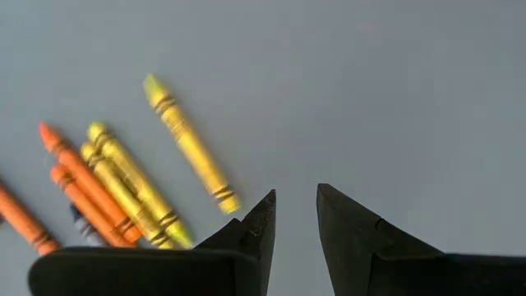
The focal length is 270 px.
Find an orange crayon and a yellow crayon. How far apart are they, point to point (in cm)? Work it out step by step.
Orange crayon: at (55, 145), depth ≈ 15.8 cm
Yellow crayon: at (163, 104), depth ≈ 15.8 cm
Gap across the image ≈ 7.0 cm
Depth gap = 15.8 - 15.8 = 0.0 cm
Total distance = √(gap across the image² + depth gap²) = √(7.0² + 0.0²) = 7.0 cm
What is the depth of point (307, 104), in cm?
15.3
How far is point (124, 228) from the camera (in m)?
0.157
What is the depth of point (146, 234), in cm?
15.7
